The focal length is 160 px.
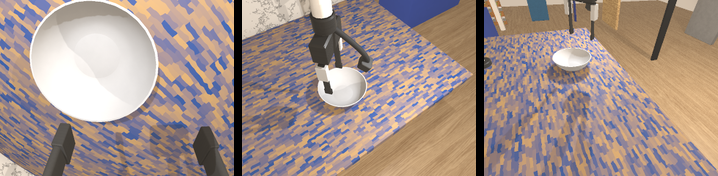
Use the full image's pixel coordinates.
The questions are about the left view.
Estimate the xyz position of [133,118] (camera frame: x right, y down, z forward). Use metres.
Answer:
(0.033, 0.059, 0.310)

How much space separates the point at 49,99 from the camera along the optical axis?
0.236m

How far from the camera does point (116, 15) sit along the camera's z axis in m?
0.190

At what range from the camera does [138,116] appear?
0.307 m

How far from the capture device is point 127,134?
1.095 ft

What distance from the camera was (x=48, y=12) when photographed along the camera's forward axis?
0.221 meters

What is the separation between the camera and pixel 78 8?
0.183 meters

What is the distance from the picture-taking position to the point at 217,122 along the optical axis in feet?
0.989

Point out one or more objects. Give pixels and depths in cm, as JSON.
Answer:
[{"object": "bowl", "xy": [94, 60], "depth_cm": 25.3}]

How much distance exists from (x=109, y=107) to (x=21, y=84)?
0.633 feet

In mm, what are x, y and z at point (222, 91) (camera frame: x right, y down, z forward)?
(202, 6, 263)

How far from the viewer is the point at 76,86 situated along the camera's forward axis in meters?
0.267
